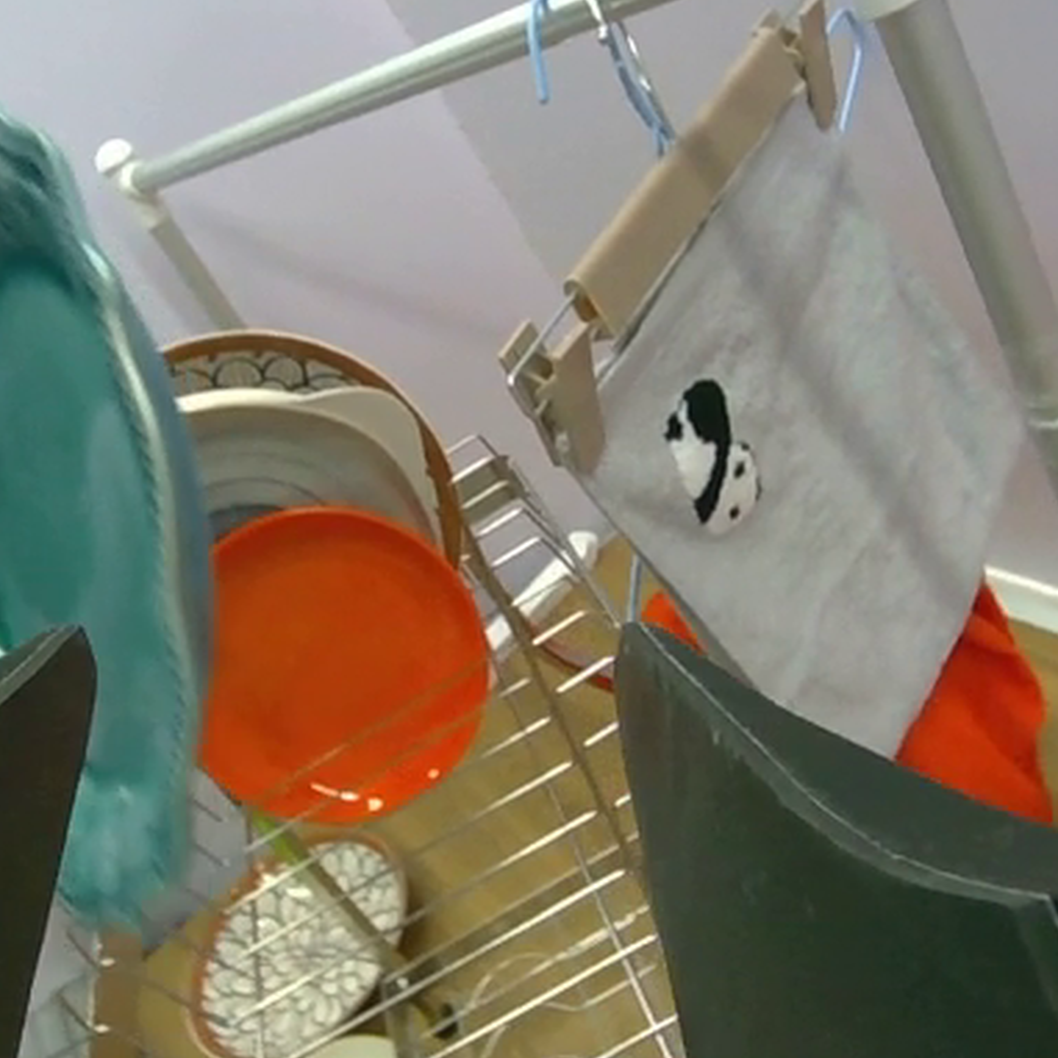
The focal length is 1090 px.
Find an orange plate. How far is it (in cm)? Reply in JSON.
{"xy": [351, 653], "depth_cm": 50.5}
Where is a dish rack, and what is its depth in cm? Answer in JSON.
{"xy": [512, 970], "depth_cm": 77.4}
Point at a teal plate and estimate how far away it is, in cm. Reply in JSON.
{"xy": [73, 526], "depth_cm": 29.0}
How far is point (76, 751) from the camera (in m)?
0.140
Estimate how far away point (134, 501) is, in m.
0.256
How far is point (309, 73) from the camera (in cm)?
92.4
